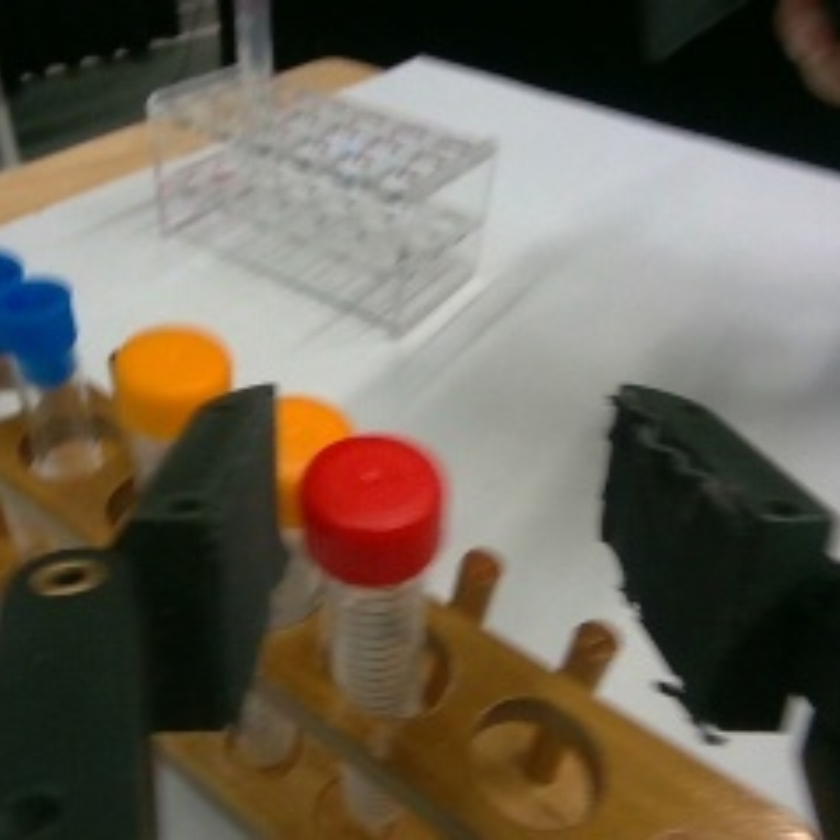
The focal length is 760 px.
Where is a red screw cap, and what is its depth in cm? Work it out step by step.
Position in the image: (372, 481)
Opposite edges: (372, 435), (372, 586)
Size in the image = 586 - 435 = 151 px
Actual size ≈ 2.2 cm
Depth = focal length × actual size / size in the image = 760 × 2.2 / 151 = 11.1 cm
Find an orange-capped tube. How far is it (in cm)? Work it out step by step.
Position in the image: (169, 362)
Opposite edges: (124, 424), (205, 332)
Size in the image = √((205 - 124)² + (424 - 332)²) = 123 px
Actual size ≈ 2.2 cm
Depth = focal length × actual size / size in the image = 760 × 2.2 / 123 = 13.6 cm
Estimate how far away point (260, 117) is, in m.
0.349
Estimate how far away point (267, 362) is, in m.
0.341
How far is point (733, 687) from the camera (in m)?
0.076
